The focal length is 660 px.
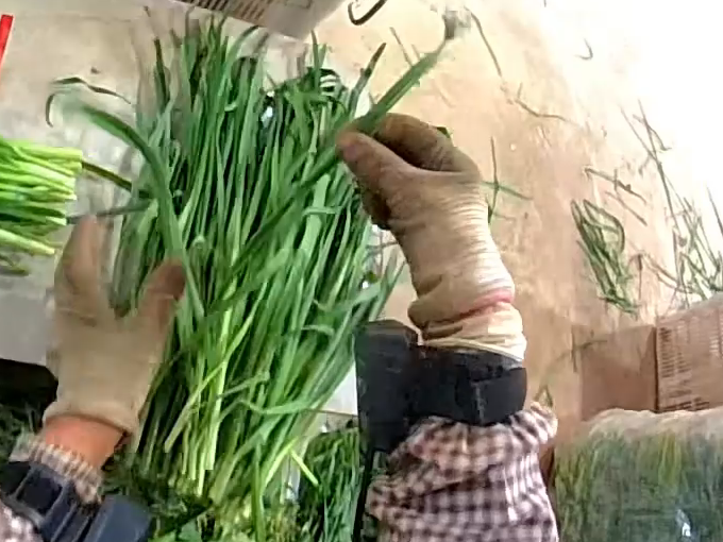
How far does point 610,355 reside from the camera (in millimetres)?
1507

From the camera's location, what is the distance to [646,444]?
1.067 m

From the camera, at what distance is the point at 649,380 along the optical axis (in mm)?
1612

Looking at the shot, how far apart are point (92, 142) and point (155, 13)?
0.624ft

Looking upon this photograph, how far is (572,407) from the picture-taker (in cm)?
135.4

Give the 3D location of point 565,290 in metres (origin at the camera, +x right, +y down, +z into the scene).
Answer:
(0.477, 0.035, 1.457)

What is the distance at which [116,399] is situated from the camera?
1.168 ft

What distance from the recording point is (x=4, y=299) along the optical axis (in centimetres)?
45.5

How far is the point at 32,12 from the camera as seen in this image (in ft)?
1.782

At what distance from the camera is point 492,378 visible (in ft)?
1.122

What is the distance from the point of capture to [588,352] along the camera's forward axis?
1.446m

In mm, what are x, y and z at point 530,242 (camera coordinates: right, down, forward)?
(383, -66, 1426)

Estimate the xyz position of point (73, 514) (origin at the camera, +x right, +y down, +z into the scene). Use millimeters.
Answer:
(-155, 138, 322)
